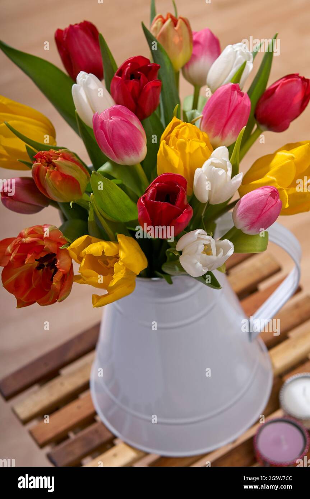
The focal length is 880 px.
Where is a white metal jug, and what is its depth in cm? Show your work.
Position in the image: (184, 363)
Endpoints: (114, 432), (300, 251)
Apparent size = √((300 − 114)² + (432 − 251)²) = 260 px
Physical size ≈ 21.6 cm
Depth = focal length × physical size / apparent size = 880 × 21.6 / 260 = 73.1 cm
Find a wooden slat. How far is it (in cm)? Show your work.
Position in the image: (54, 392)
Endpoints: (18, 416), (93, 358)
Apparent size = √((93 − 18)² + (416 − 358)²) = 95 px
Physical size ≈ 9.3 cm
Depth = focal length × physical size / apparent size = 880 × 9.3 / 95 = 86.1 cm
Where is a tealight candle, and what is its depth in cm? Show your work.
Position in the image: (281, 442)
Endpoints: (255, 449), (308, 435)
Apparent size = √((308 − 255)² + (449 − 435)²) = 55 px
Physical size ≈ 4.9 cm
Depth = focal length × physical size / apparent size = 880 × 4.9 / 55 = 78.4 cm
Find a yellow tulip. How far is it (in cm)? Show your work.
Position in the image: (107, 266)
Endpoints: (68, 250), (135, 276)
Apparent size = √((135 − 68)² + (276 − 250)²) = 72 px
Physical size ≈ 4.8 cm
Depth = focal length × physical size / apparent size = 880 × 4.8 / 72 = 58.7 cm
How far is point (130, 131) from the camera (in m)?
0.579
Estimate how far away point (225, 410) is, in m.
0.753
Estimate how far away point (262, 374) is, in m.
0.799
